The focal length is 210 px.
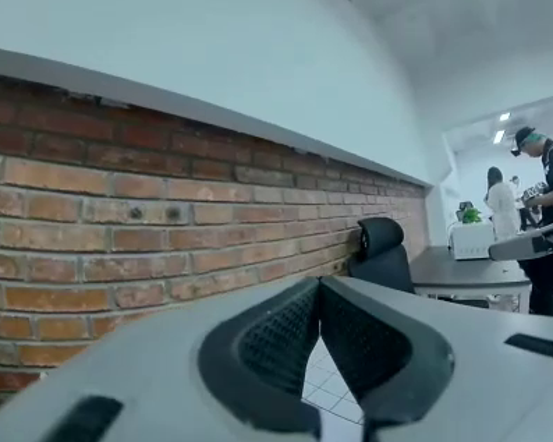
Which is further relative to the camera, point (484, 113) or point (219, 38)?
point (484, 113)

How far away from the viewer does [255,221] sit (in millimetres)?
645

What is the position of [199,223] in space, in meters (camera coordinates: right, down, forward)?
(-0.194, 0.011, 0.539)

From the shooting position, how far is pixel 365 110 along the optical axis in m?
0.905

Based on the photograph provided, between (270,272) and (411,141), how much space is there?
1.664 m

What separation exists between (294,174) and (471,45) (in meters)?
2.973

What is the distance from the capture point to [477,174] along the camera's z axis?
11.184 feet

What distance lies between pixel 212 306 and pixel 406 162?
1.593 metres

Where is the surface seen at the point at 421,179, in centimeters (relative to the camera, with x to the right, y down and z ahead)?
(128.6, -33.0, 157.4)

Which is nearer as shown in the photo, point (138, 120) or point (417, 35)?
point (138, 120)

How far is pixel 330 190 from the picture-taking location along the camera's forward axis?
898 mm

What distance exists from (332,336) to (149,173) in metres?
0.508

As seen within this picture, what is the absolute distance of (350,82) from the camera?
0.825 m

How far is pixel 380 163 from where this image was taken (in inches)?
37.91

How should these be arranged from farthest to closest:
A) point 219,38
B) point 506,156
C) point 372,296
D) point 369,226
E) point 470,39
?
point 506,156 → point 470,39 → point 369,226 → point 219,38 → point 372,296

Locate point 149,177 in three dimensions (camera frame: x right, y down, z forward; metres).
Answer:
(-0.297, -0.089, 0.460)

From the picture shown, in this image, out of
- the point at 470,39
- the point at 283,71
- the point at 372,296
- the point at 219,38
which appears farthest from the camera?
the point at 470,39

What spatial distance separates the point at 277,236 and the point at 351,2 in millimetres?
1863

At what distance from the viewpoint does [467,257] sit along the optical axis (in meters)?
1.169

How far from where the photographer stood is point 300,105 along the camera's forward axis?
0.581 meters

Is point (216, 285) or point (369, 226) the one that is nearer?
point (216, 285)

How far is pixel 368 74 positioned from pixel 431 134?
5.469 feet

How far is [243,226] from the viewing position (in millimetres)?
618
